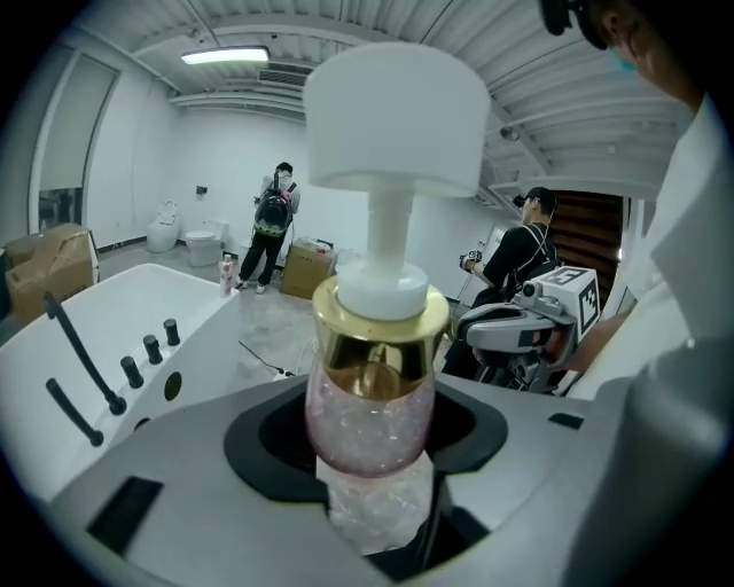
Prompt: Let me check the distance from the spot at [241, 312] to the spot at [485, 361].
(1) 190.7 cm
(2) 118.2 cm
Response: (1)

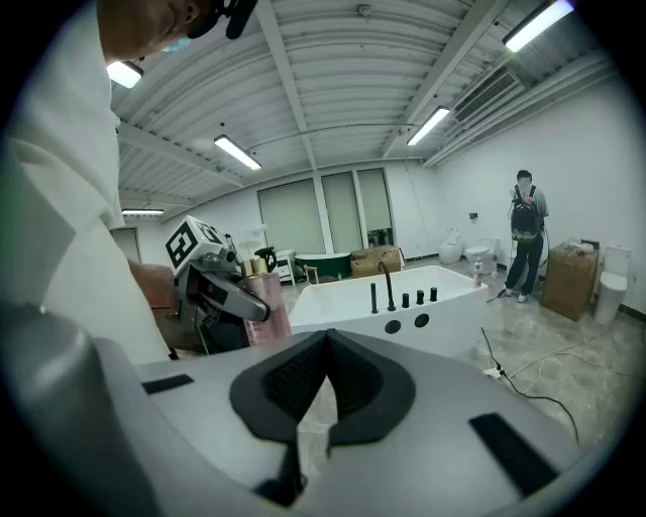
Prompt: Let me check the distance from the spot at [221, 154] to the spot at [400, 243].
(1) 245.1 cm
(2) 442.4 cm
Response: (2)

